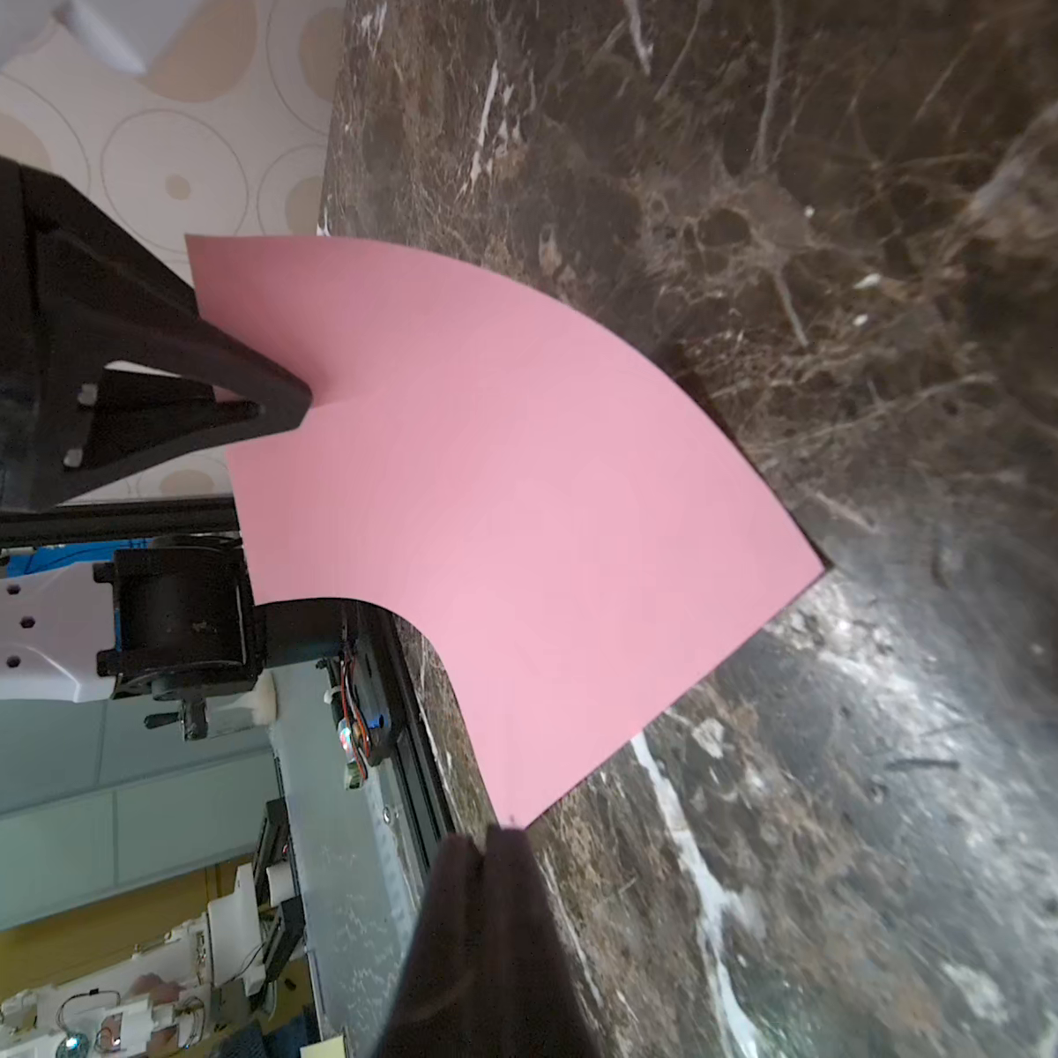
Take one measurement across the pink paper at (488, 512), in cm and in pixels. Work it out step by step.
Real size: about 15.5 cm
Endpoints: (189, 240), (685, 691)
Size in the image = sqrt((685 - 189)^2 + (691 - 240)^2) = 670 px
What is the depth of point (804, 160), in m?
0.122
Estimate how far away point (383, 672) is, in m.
0.357
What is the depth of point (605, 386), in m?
0.168
